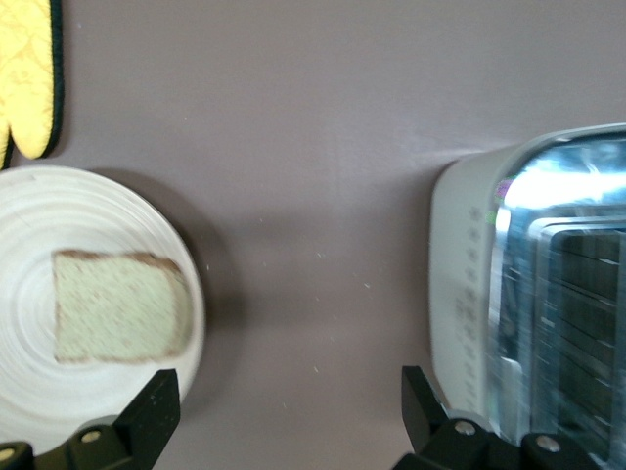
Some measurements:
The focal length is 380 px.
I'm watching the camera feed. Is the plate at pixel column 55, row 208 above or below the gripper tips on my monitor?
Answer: Above.
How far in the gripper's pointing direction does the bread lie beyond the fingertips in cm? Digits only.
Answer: 23.0
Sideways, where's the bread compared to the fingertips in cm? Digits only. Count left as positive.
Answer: 18.9
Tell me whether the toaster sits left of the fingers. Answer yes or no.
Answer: No.
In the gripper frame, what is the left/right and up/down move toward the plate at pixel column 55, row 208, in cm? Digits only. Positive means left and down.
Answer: (25.9, -6.2)
